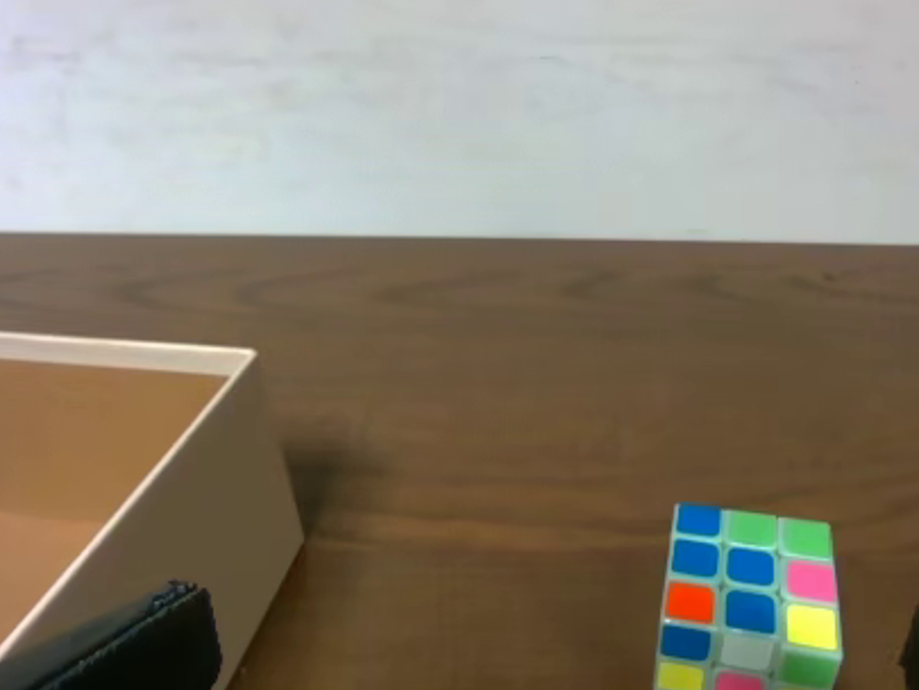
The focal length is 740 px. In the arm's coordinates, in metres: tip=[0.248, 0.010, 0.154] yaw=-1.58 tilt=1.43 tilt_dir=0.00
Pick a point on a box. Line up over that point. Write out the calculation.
Box: at (64, 477)
Spot straight below the gripper: below the image
Gap right in the image ~ -0.221 m
Gap up in the image ~ 0.182 m
Image right, in the arm's axes = (cos(yaw), sin(yaw)) = (cos(-1.58), sin(-1.58)) = (-0.009, -1.000)
Image up, in the arm's axes = (-sin(yaw), cos(yaw)) = (1.000, -0.009)
Move = gap right * image right + gap up * image up = -0.221 * (-0.009, -1.000) + 0.182 * (1.000, -0.009) = (0.184, 0.219) m
Target = tip + move = (0.248, 0.010) + (0.184, 0.219) = (0.432, 0.229) m
Distance to move = sqrt(0.184**2 + 0.219**2) = 0.286 m
Lined up before moving (within 0.02 m)? 0.286 >= 0.02, so no
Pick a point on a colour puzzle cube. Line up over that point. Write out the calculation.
Colour puzzle cube: at (749, 652)
Spot straight below the gripper: below the image
Gap right in the image ~ 0.054 m
Gap up in the image ~ 0.087 m
Image right, in the arm's axes = (cos(yaw), sin(yaw)) = (cos(-1.58), sin(-1.58)) = (-0.009, -1.000)
Image up, in the arm's axes = (-sin(yaw), cos(yaw)) = (1.000, -0.009)
Move = gap right * image right + gap up * image up = 0.054 * (-0.009, -1.000) + 0.087 * (1.000, -0.009) = (0.087, -0.055) m
Target = tip + move = (0.248, 0.010) + (0.087, -0.055) = (0.335, -0.045) m
Distance to move = sqrt(0.087**2 + (-0.055)**2) = 0.103 m
Lined up before moving (within 0.02 m)? 0.103 >= 0.02, so no
